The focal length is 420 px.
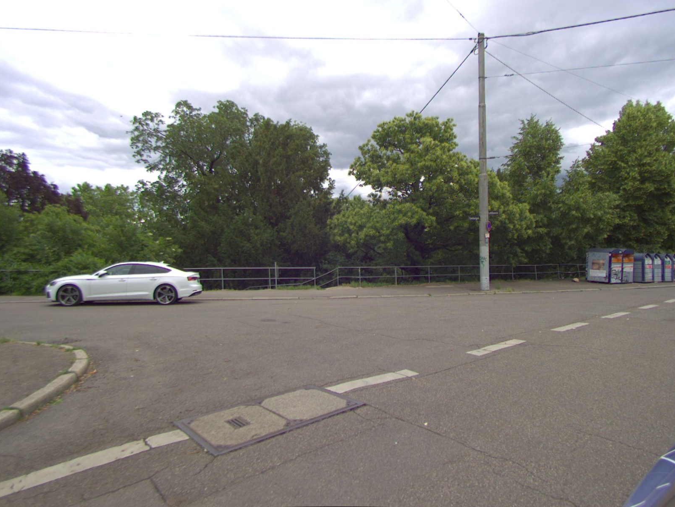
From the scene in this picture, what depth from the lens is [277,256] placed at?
76.9 ft

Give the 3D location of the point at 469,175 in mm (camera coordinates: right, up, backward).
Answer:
(6436, 3625, -20352)

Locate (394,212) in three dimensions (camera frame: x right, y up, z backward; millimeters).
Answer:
(2743, 1920, -20297)

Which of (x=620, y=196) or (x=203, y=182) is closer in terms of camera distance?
(x=203, y=182)

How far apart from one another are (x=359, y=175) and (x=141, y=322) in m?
16.6

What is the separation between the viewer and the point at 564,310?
11208mm

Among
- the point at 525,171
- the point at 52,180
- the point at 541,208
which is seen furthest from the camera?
the point at 52,180

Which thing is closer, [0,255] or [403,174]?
[0,255]

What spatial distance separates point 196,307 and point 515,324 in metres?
8.72

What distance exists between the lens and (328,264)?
22.9 m

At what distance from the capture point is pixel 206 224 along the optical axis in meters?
22.0

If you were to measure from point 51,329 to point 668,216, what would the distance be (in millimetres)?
35421

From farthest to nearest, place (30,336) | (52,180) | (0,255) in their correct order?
(52,180) → (0,255) → (30,336)

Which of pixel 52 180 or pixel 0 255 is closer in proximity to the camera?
pixel 0 255

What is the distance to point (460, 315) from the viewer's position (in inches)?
410

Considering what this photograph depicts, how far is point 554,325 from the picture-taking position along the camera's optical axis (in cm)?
885

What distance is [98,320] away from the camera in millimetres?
9921

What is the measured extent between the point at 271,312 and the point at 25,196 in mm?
33177

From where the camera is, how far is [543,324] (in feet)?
29.7

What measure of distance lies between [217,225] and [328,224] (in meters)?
5.97

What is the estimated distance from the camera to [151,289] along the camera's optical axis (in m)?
13.5

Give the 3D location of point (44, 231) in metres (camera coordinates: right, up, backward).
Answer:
(-12.51, 0.90, -17.86)

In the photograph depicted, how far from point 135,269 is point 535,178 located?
22045 mm
